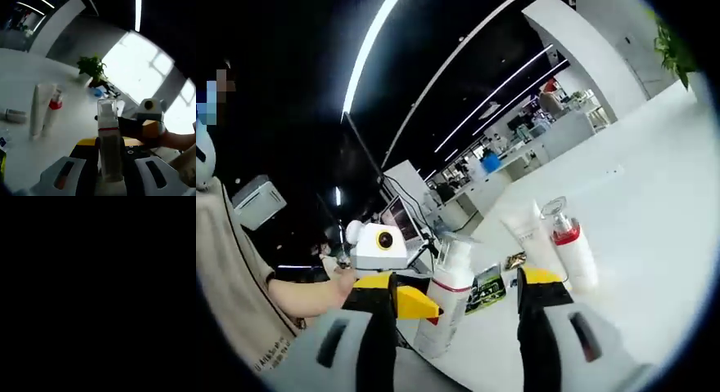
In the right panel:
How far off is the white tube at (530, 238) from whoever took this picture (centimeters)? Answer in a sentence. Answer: The distance from the camera to the white tube at (530, 238) is 21.9 cm.
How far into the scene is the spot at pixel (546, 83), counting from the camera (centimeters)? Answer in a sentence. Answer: Relative to the camera, the spot at pixel (546, 83) sits at a depth of 396.6 cm.
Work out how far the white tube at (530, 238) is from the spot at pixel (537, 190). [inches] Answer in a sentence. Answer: In the real scene, the white tube at (530, 238) and the spot at pixel (537, 190) are separated by 24.0 in, point to point.
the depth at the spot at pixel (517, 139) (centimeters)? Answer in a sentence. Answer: From where the picture was taken, the spot at pixel (517, 139) is about 491.2 cm away.
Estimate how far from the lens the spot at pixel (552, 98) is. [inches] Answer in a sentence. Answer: The spot at pixel (552, 98) sits 115.4 in from the camera.
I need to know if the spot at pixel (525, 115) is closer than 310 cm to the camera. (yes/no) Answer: No.
